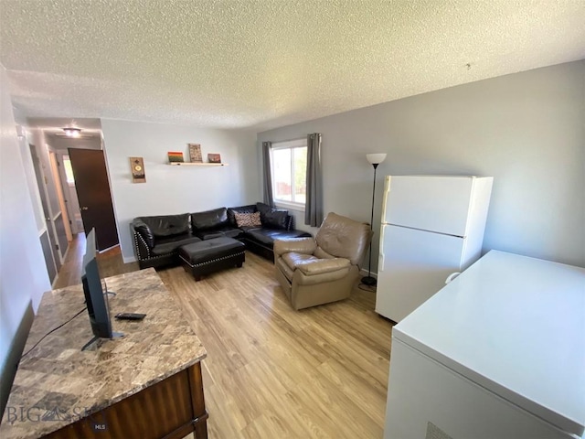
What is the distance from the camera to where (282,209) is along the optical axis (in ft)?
16.0

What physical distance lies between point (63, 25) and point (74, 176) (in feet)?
15.1

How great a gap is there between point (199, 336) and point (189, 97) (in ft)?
8.38

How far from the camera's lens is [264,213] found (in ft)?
16.2

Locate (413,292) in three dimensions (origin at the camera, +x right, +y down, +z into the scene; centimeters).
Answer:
(115, 69, 223)

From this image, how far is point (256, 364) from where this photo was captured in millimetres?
1982

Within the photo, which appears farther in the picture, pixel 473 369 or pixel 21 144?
pixel 21 144

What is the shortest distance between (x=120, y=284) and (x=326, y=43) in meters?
2.19

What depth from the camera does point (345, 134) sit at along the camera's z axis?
11.5ft

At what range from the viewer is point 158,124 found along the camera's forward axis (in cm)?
415

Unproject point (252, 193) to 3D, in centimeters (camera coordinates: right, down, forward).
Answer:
(-95, -63, 562)

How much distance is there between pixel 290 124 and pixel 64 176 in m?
6.27

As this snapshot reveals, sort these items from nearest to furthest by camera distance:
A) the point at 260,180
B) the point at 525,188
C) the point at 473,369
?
the point at 473,369, the point at 525,188, the point at 260,180

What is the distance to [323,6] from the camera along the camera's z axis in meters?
1.18

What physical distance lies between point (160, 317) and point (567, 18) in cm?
280

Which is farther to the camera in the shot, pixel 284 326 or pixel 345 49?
pixel 284 326

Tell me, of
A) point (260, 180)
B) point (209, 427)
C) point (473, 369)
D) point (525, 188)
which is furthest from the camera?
point (260, 180)

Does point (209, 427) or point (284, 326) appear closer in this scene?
point (209, 427)

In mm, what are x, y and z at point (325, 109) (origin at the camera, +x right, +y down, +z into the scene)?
(468, -1545, 3285)

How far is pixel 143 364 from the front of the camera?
3.30 feet

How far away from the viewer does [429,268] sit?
6.88ft

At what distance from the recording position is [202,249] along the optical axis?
3479 mm

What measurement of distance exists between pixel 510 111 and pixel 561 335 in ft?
6.35
